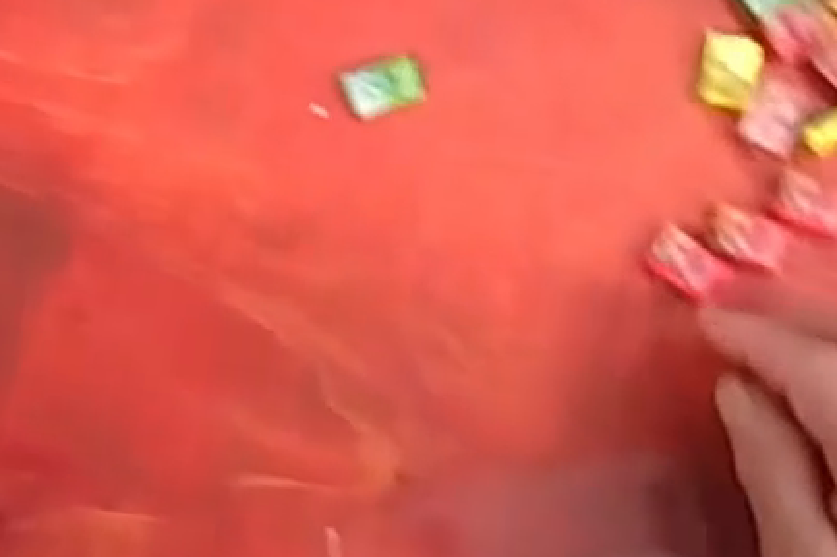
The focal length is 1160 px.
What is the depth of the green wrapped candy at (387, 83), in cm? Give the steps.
Endpoints: (344, 99), (423, 72)
Actual size: about 3.0 cm
Apparent size = sqrt((423 - 344)^2 + (99 - 72)^2) = 83 px
Depth = focal length * actual size / apparent size = 1160 * 3.0 / 83 = 41.9 cm
